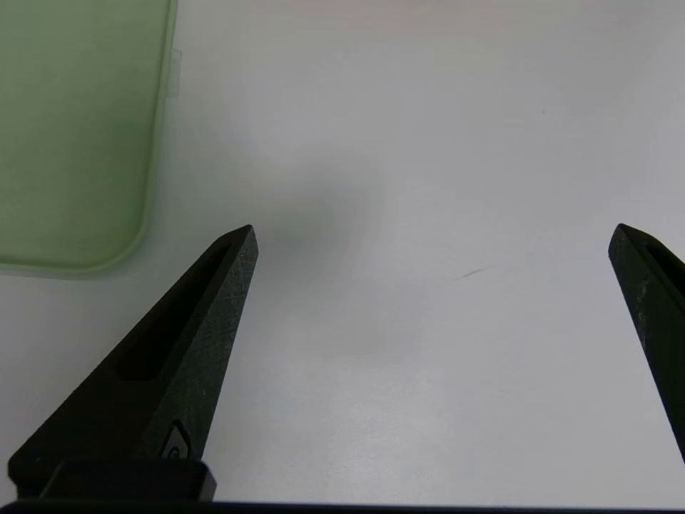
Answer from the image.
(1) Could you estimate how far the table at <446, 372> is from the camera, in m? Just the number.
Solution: 0.296
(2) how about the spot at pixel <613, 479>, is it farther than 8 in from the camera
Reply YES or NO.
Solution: YES
